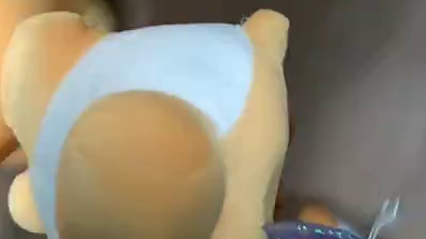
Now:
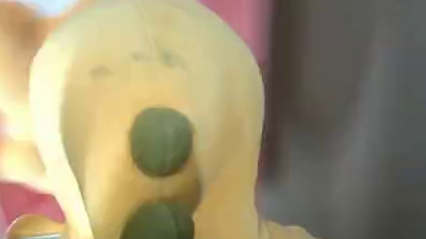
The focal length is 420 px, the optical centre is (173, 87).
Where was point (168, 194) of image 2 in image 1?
moved
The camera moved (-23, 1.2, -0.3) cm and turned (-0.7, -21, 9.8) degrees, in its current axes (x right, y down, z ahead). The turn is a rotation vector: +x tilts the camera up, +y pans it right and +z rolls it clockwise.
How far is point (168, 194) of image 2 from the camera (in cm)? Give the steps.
Same point in image 1: it moved, so can't triangulate
Depth ≈ 13.8 cm
